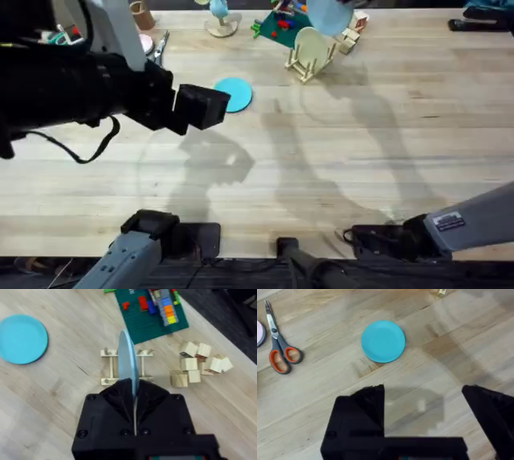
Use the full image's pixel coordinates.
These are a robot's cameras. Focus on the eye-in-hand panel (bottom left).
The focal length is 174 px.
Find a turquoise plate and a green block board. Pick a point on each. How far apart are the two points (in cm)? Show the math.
Turquoise plate: pixel (20, 339), depth ≈ 39.9 cm
Green block board: pixel (151, 317), depth ≈ 44.8 cm
Difference in the image plane ≈ 31.2 cm
Depth difference = 44.8 - 39.9 = 4.9 cm
Distance = sqrt(difference in the image plane^2 + depth difference^2) = sqrt(31.2^2 + 4.9^2) = 31.6 cm
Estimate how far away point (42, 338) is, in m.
0.40
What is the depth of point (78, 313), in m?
0.43
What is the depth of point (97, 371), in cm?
42.4
